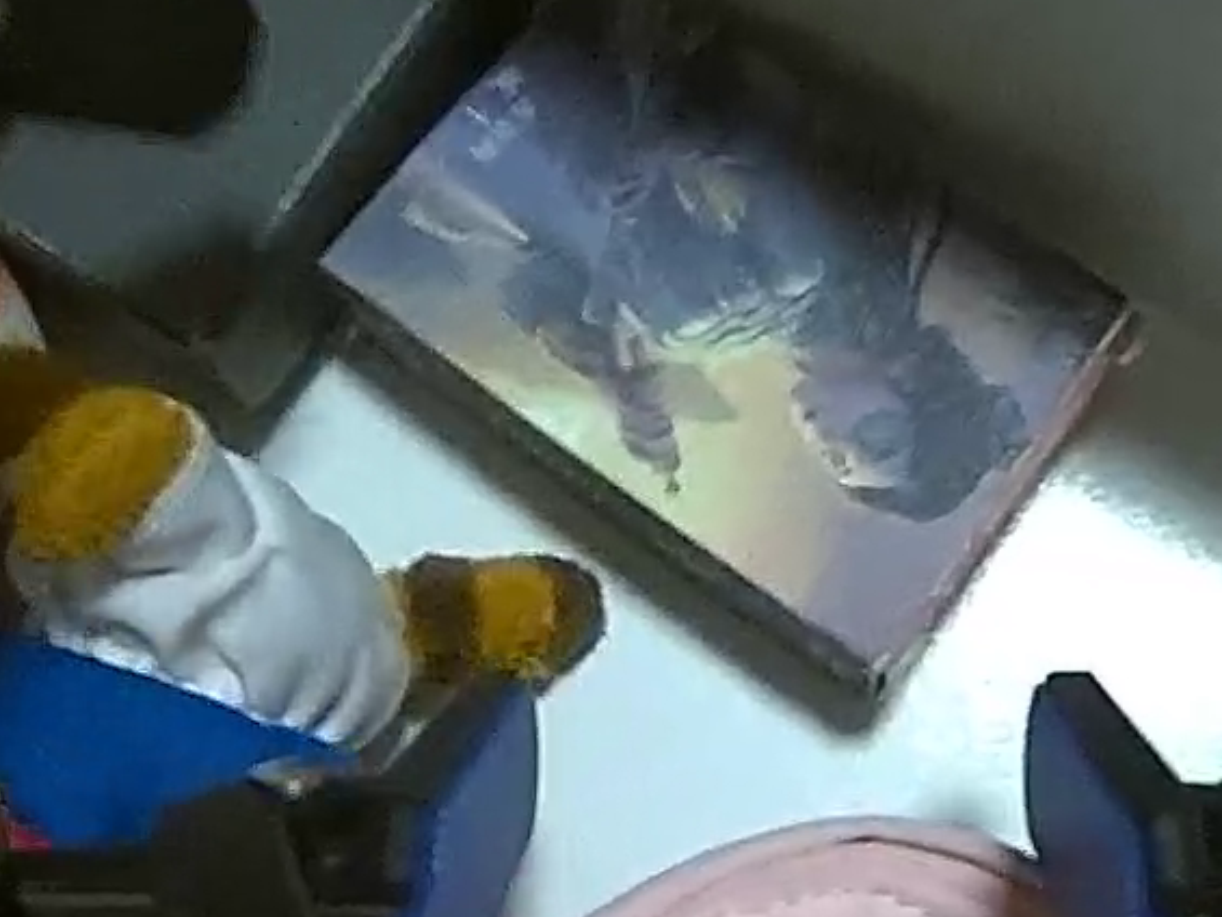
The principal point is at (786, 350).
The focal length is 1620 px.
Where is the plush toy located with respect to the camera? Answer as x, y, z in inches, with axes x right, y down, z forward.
(-2.4, 1.0, 6.0)
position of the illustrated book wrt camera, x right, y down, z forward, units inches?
(-0.2, 0.1, 7.5)
